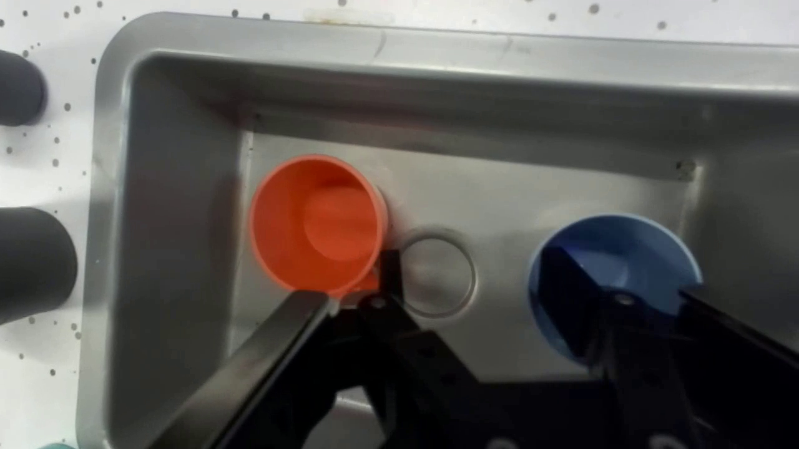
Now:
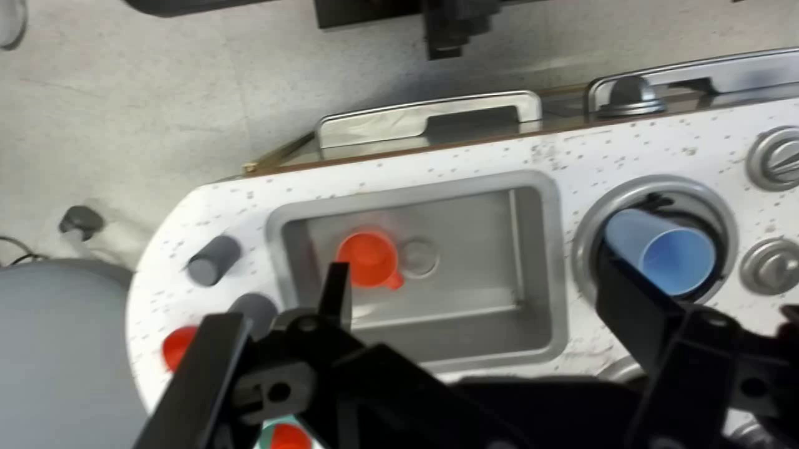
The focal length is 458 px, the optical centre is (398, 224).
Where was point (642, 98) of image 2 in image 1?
out of view
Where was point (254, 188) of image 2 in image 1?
out of view
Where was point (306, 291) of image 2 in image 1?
[172, 258]
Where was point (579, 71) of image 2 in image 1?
hidden
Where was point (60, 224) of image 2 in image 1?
hidden
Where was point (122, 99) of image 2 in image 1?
hidden
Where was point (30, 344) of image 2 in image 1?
out of view
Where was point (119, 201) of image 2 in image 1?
hidden
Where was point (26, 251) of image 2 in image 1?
hidden
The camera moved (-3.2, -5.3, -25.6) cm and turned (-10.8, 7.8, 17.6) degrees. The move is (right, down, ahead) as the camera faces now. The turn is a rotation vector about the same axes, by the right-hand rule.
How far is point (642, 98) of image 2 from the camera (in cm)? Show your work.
Same point in image 1: out of view, so can't triangulate
Depth by eye ~ 39.1 cm
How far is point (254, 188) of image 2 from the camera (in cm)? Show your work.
Same point in image 1: out of view, so can't triangulate
Depth by eye ~ 38.9 cm
